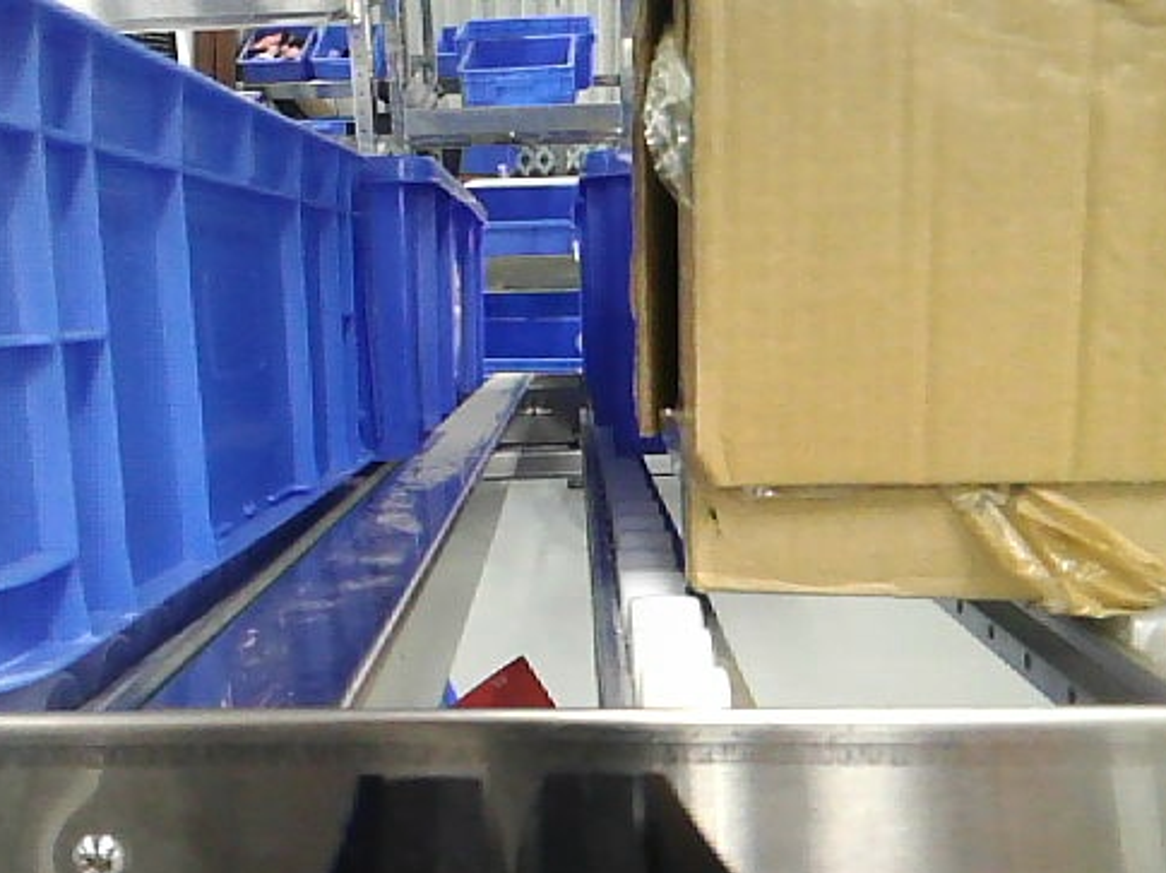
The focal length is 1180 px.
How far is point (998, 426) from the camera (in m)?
0.341
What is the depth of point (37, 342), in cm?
29.0
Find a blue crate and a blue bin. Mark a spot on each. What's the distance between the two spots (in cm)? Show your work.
Blue crate: pixel (73, 378), depth ≈ 30.6 cm
Blue bin: pixel (421, 222), depth ≈ 73.5 cm
Difference in the image plane ≈ 16.6 cm
Depth difference = 73.5 − 30.6 = 42.9 cm
Straight-line distance = √(difference in the image plane² + depth difference²) = √(16.6² + 42.9²) = 46.0 cm
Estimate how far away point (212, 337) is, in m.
0.411
